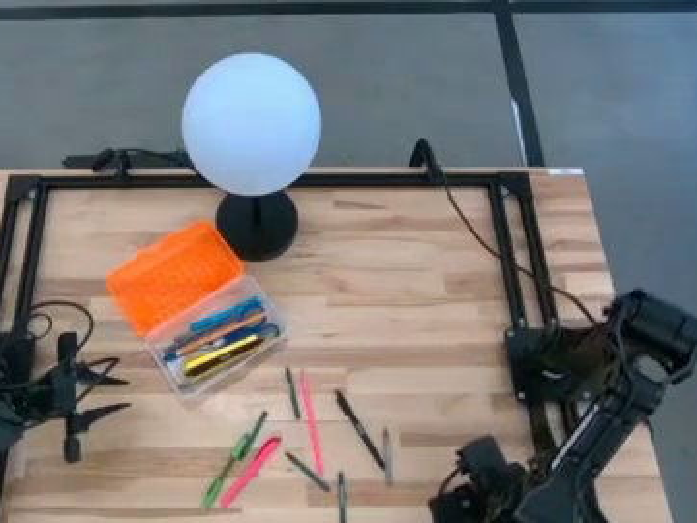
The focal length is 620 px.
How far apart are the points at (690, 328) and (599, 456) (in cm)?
16.3
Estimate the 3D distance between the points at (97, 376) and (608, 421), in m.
0.661
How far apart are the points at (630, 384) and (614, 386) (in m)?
0.014
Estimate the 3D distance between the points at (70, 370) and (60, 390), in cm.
7.6
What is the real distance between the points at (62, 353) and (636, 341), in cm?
73.0
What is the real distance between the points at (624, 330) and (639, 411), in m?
0.088
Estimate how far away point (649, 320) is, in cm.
64.7
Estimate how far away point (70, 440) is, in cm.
85.6
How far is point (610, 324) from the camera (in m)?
0.680
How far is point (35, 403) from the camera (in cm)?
85.9
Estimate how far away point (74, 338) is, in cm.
90.1
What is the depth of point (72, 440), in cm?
85.7
